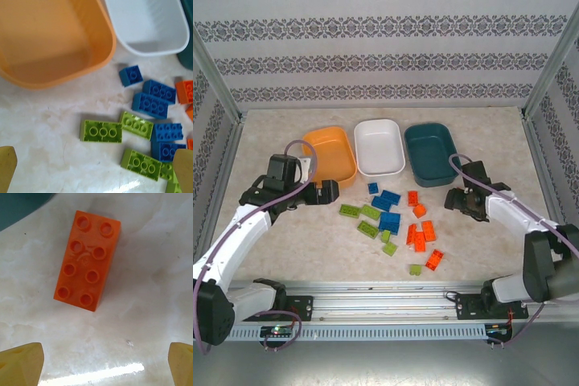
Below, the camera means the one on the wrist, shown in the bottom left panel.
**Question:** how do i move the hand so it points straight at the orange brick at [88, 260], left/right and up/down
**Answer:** 1.2 centimeters left; 4.0 centimeters up

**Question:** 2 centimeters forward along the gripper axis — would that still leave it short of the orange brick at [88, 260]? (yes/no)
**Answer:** yes

